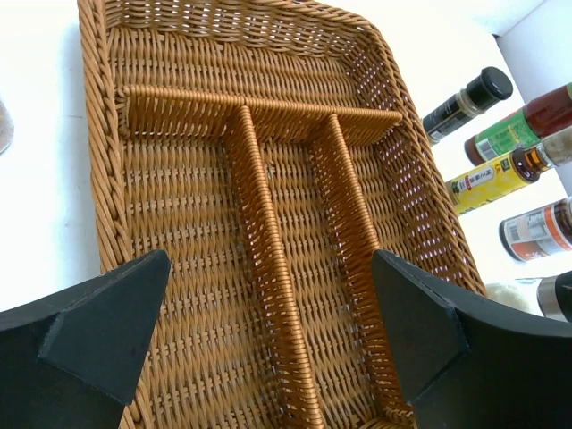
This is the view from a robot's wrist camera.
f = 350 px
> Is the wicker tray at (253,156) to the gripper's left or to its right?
Left.
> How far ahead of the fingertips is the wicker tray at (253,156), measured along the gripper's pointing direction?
11.3 centimetres.
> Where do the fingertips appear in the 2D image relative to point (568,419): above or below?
Above.
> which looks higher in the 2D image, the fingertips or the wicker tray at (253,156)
The wicker tray at (253,156).
